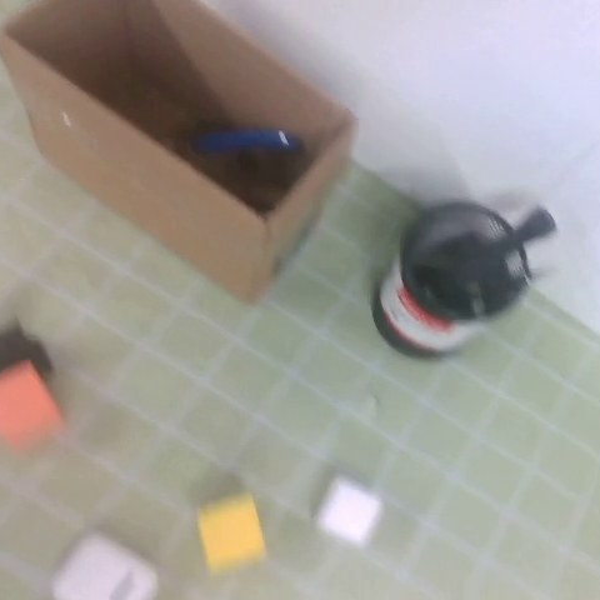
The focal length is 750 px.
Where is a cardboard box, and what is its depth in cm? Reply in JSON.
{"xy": [114, 75], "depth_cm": 61.1}
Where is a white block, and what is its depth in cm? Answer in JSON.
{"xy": [100, 571], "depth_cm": 46.4}
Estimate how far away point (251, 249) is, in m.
0.497
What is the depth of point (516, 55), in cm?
49.9
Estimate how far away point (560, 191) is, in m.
0.568
